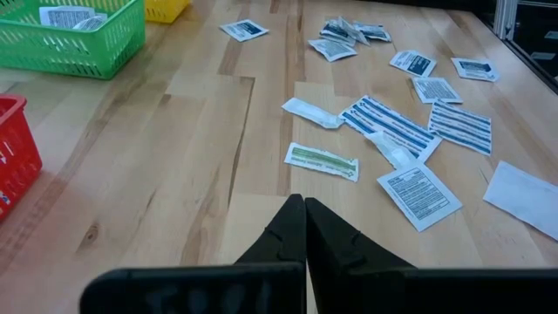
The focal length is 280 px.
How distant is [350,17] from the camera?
17.66 inches

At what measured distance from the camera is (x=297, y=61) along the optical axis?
34.3 centimetres

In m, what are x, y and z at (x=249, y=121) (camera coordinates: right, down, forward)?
(-0.030, -0.035, 0.264)

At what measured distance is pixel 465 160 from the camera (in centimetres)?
25.0

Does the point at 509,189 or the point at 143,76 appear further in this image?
the point at 143,76

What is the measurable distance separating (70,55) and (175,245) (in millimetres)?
220

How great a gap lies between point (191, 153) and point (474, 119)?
0.938ft

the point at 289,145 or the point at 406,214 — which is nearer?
the point at 406,214

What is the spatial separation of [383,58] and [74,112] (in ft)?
1.152

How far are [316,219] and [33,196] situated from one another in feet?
0.700

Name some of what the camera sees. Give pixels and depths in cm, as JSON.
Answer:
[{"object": "worktop", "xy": [174, 157], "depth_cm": 22.8}]

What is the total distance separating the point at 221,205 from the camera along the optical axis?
20.2 centimetres

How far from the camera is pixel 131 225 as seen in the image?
0.610 feet

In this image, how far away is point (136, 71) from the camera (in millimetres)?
304

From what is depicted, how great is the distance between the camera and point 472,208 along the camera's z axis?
216 mm

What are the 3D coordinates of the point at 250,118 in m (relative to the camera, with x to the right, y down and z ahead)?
(-0.029, -0.039, 0.267)

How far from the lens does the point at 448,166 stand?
0.245 m

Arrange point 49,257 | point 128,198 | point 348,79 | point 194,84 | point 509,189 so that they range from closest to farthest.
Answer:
1. point 49,257
2. point 128,198
3. point 509,189
4. point 194,84
5. point 348,79
